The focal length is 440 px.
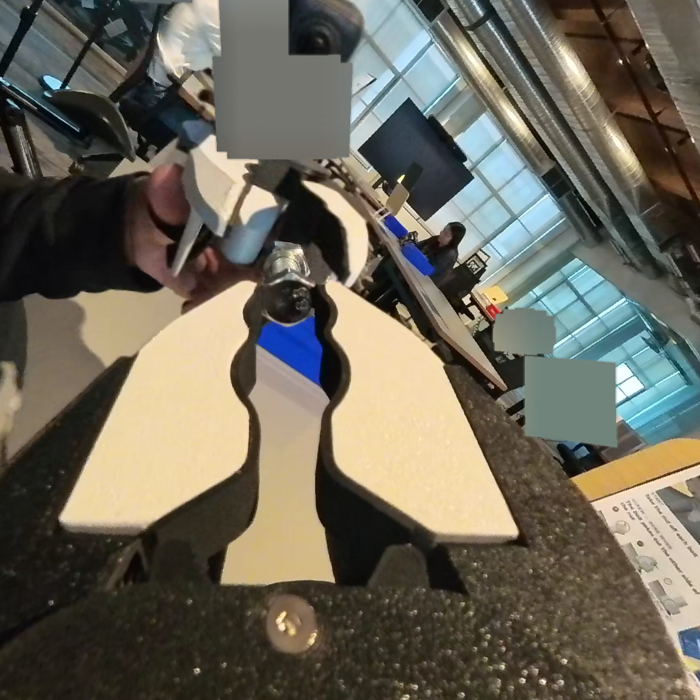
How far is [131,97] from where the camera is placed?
6.087ft

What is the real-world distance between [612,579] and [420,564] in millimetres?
24

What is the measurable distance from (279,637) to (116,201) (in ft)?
0.945

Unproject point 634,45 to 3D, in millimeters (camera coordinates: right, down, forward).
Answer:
(2305, -2554, 3877)

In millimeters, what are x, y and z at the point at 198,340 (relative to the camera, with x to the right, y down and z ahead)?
(-34, -2, 93)

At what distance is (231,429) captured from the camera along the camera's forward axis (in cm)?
7.5

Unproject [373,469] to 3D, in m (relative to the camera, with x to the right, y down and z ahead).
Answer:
(0.003, 0.019, 0.073)

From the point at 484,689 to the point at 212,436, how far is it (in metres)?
0.048

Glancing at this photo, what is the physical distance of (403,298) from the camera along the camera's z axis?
322.0 centimetres

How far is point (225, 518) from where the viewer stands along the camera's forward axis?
72mm

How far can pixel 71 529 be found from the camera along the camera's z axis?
58 millimetres

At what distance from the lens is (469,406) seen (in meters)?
0.087

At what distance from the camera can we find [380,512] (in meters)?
0.069

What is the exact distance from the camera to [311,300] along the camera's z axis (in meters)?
0.137

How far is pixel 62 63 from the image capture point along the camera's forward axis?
8.681 feet
